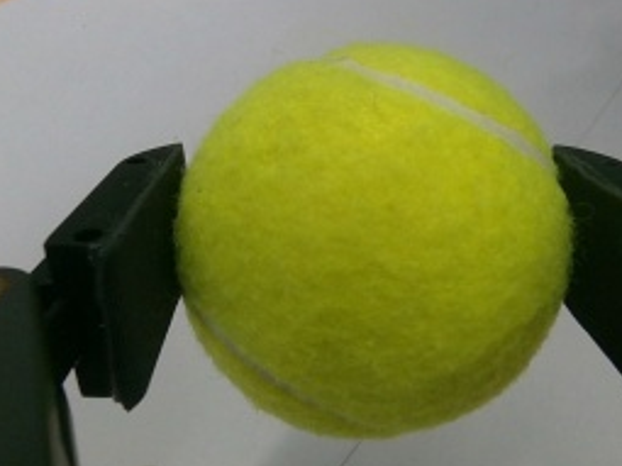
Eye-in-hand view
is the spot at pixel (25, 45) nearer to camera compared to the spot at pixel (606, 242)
No
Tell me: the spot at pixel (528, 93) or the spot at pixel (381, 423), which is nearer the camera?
The spot at pixel (381, 423)
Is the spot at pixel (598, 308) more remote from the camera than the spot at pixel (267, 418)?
No
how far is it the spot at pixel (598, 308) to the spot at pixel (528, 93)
Approximately 22.6 cm
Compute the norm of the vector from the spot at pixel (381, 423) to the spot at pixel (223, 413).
Approximately 11.4 cm
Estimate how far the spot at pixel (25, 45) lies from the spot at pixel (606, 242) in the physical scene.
Approximately 30.2 cm
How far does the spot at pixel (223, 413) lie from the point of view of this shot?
Approximately 18.7 cm
